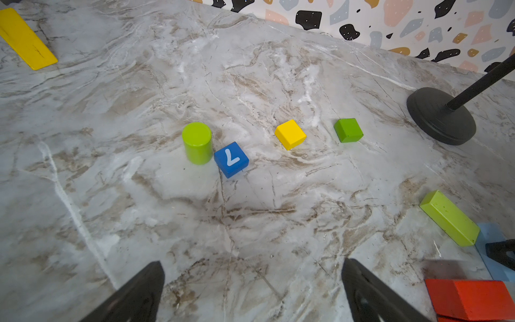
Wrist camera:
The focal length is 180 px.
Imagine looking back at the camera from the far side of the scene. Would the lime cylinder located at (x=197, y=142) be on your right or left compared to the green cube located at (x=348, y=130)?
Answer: right
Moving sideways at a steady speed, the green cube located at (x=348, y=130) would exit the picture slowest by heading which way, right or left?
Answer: left
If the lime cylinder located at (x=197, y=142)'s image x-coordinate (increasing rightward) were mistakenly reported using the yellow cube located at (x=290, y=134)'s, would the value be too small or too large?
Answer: too large
